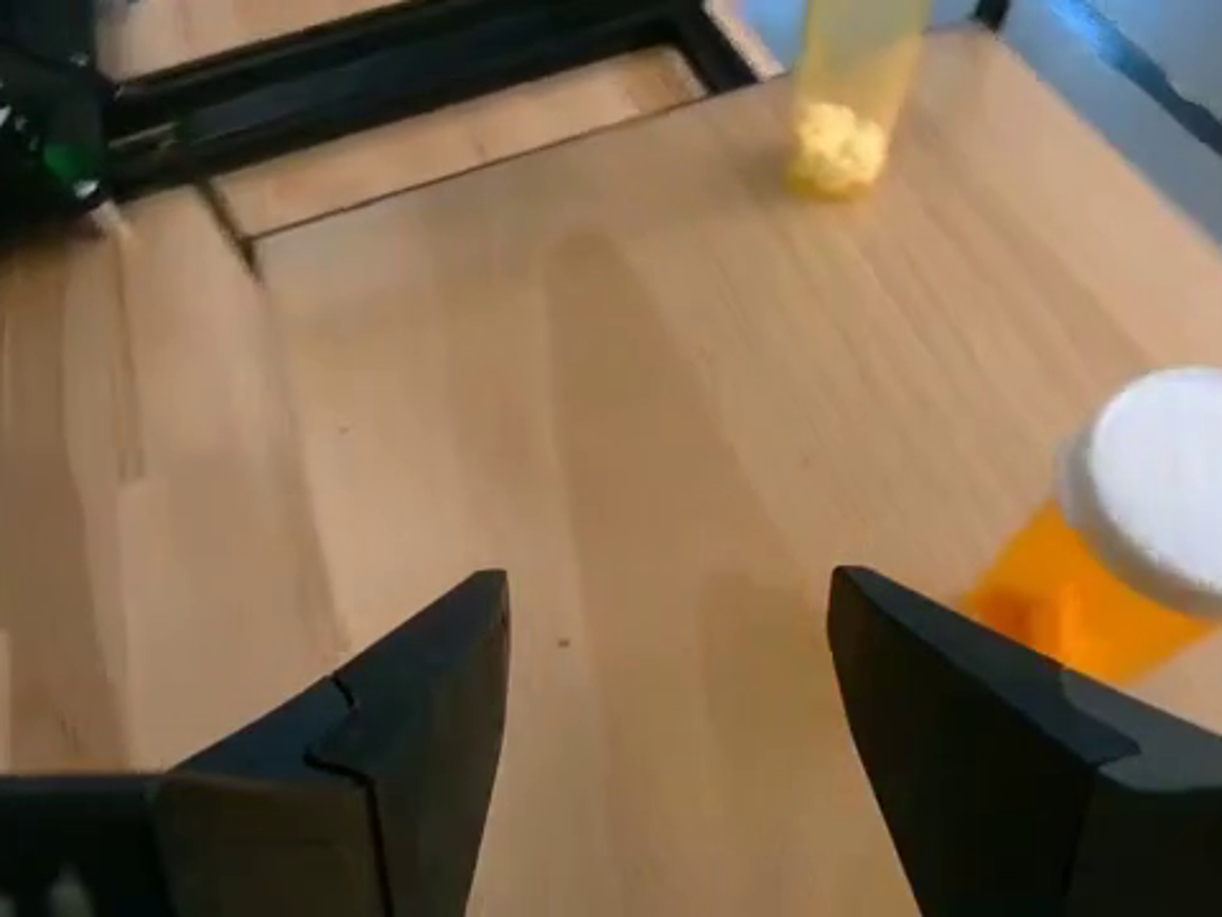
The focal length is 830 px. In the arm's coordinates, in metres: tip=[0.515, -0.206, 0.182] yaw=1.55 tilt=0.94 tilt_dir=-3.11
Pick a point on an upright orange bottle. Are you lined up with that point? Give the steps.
Upright orange bottle: at (1179, 531)
Going straight down, the gripper lands at: (683, 676)
Offset right in the picture ≈ 0.050 m
Offset up in the picture ≈ -0.005 m, after correcting for the viewing angle (in raw pixels, the point is above the landing spot)
Picture right, in the arm's axes = (cos(yaw), sin(yaw)) = (cos(1.55), sin(1.55)) = (0.021, 1.000)
Picture up, in the arm's axes = (-sin(yaw), cos(yaw)) = (-1.000, 0.021)
Move = offset right * picture right + offset up * picture up = 0.050 * (0.021, 1.000) + (-0.005) * (-1.000, 0.021) = (0.006, 0.050) m
New position = tip + move = (0.515, -0.206) + (0.006, 0.050) = (0.521, -0.156) m
Length of the move = sqrt(0.006^2 + 0.050^2) = 0.050 m
Lined up (within 0.02 m)? 0.050 >= 0.02, so no
